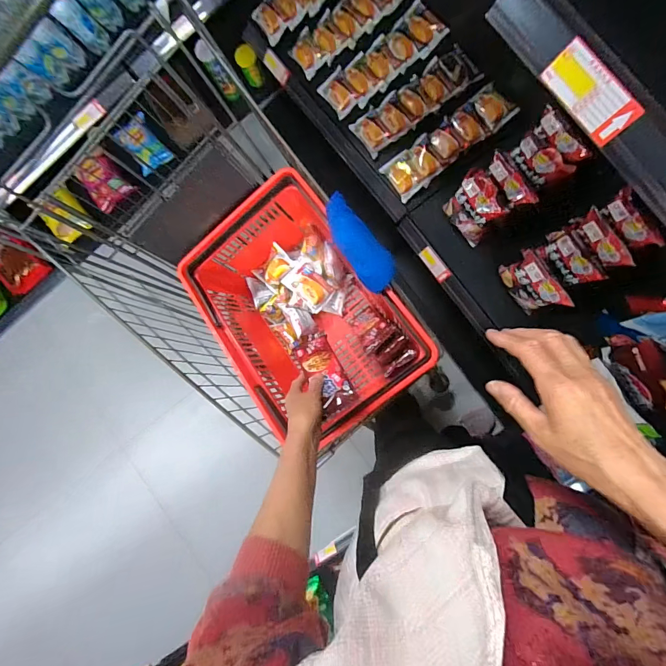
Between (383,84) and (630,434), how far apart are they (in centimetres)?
90.7

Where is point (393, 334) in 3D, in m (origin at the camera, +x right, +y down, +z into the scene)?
(0.114, 0.002, 0.687)

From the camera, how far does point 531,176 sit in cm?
75.7

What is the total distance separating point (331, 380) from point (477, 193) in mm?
499

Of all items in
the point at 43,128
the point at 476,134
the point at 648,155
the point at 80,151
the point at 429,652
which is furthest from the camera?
the point at 80,151

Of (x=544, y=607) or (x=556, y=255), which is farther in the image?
(x=556, y=255)

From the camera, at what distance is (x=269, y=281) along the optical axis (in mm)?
857

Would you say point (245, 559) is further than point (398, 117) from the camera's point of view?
No

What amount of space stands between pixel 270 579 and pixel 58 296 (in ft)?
4.992

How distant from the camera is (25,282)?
1.343 metres

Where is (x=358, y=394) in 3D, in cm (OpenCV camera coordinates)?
(6.0, 14.5, 86.2)

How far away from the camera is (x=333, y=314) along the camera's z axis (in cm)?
89.1

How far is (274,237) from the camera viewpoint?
0.826m

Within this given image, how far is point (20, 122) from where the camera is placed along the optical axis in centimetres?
101.2

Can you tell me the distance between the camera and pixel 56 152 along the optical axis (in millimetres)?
1107

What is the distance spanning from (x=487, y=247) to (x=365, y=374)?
41.7 centimetres

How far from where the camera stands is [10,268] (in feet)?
4.254

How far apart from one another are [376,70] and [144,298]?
2.487ft

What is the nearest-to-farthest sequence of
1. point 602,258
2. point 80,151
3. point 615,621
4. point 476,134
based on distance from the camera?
point 615,621 → point 602,258 → point 476,134 → point 80,151

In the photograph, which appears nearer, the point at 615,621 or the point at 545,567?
the point at 615,621

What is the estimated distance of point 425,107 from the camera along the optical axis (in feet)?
2.860

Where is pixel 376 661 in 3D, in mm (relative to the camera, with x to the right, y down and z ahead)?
(22, 168, 186)

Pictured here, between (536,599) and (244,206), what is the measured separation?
0.728m
